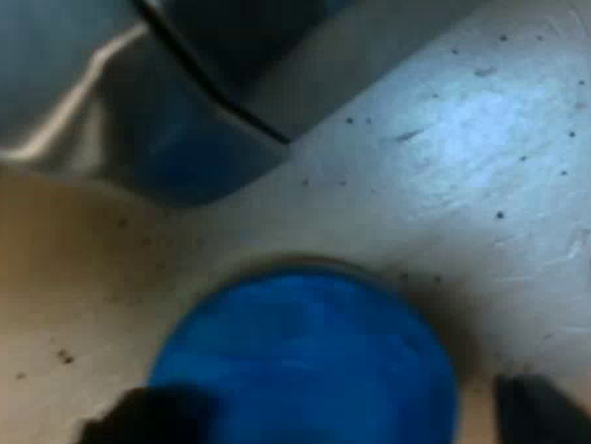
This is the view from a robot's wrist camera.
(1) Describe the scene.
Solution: A round blue object sits on a pale, speckled surface, with dark gripper fingers at the bottom edge. A shiny metallic object fills the upper left. The picture is blurry, and a bright patch of light reflects off the surface at the upper right.
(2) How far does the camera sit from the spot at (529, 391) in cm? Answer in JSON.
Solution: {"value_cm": 10.8}
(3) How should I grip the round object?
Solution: Center the gripper over it and close the fingers gently on opposite sides of its rim.
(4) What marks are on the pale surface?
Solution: It is scattered with small dark specks and a few faint scuffs.
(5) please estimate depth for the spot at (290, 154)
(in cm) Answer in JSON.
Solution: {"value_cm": 12.3}
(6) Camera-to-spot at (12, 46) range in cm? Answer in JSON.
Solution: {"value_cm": 6.7}
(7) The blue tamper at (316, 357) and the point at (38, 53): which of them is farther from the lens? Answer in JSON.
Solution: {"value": "blue tamper"}
